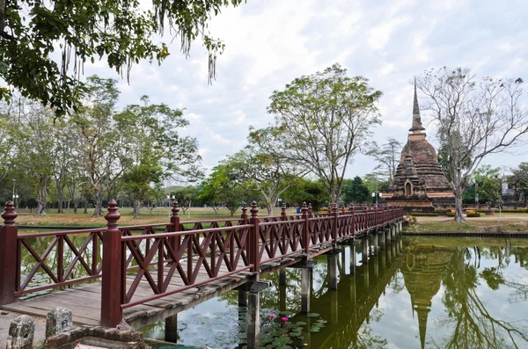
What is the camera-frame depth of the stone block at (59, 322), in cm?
298.2
